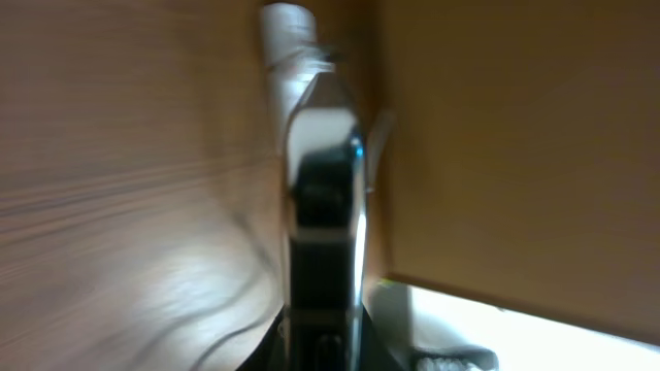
Straight-line distance, pixel column 180, row 144 to pixel column 183, row 77 in metres? Just the number. Answer: 0.070
Give the depth of pixel column 180, row 144 relative to the camera. (in metres) Just the number. Answer: 0.350
If I'm looking through this camera, how far away is pixel column 545, row 106 in metres? Just the number. Answer: 0.664
Compute the depth of pixel column 437, row 315 in camera coordinates. (in metres) Just the number. Answer: 2.115
I want the one farther from the camera, pixel column 525, row 41 or pixel column 183, row 77. Answer: pixel column 525, row 41
Need to know the nearer one: pixel column 165, row 198 or pixel column 312, row 280. Answer: pixel column 312, row 280
